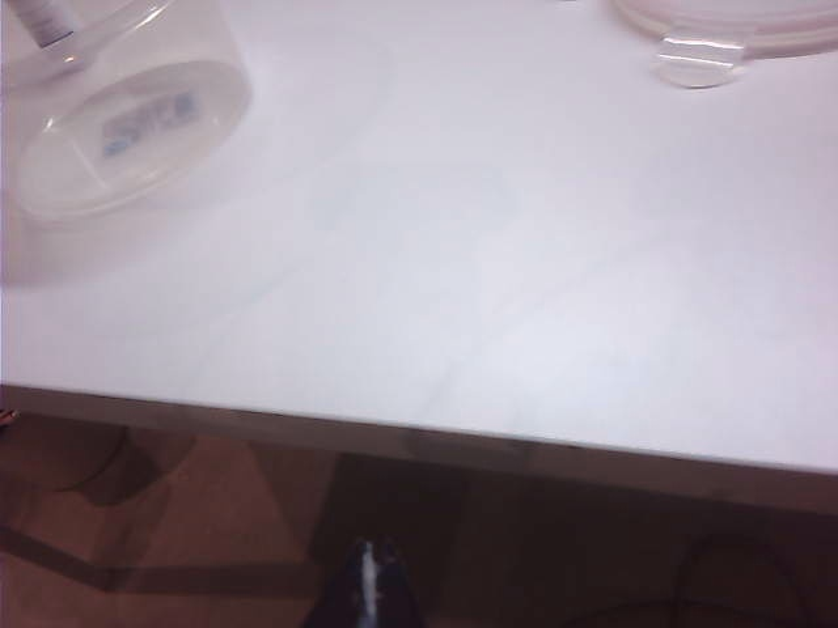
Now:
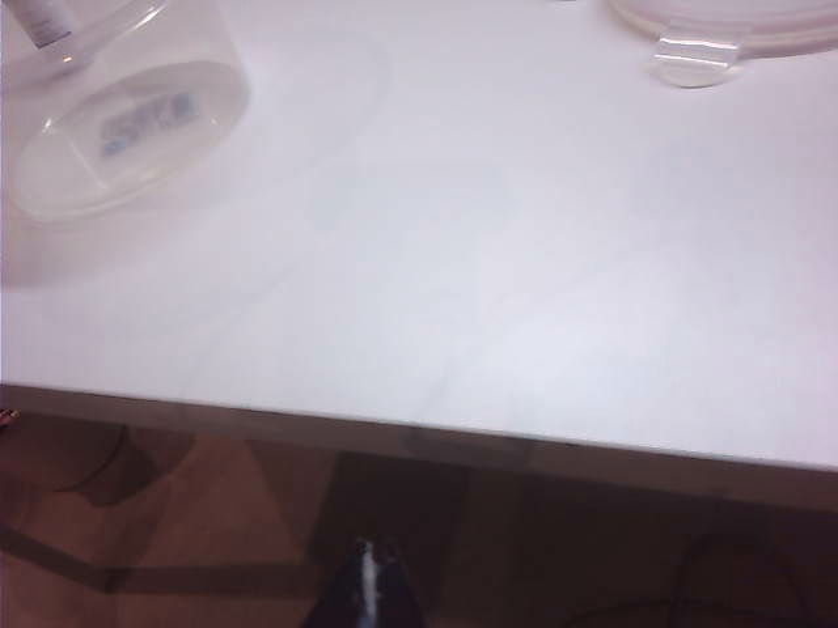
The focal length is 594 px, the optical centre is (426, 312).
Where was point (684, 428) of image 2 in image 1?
[686, 431]
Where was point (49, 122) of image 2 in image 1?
[50, 122]
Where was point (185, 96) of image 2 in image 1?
[187, 95]
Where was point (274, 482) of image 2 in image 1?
[274, 482]
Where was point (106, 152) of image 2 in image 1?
[108, 152]
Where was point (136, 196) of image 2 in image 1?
[137, 196]
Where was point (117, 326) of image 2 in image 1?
[117, 326]
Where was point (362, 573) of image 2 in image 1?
on the gripper
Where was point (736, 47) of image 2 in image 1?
[740, 48]
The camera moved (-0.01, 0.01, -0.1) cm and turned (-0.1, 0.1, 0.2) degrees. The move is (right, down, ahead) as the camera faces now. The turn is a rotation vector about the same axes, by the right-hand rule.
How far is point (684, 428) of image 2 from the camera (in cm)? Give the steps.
Same point in image 1: (686, 431)
Lens distortion: small
With the camera's turn undone = (686, 431) rotated by (0.1, -0.1, -0.2) degrees = (685, 429)
Shift in x = 685 − 684 = 1 px, too small to triangulate
Depth by eye ≈ 15.5 cm
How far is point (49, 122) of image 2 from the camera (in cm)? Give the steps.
Same point in image 1: (50, 122)
Lens distortion: small
With the camera's turn undone = (50, 122) rotated by (0.1, -0.1, -0.2) degrees = (48, 122)
Shift in x = 48 − 49 = -1 px, too small to triangulate
Depth by eye ≈ 36.7 cm
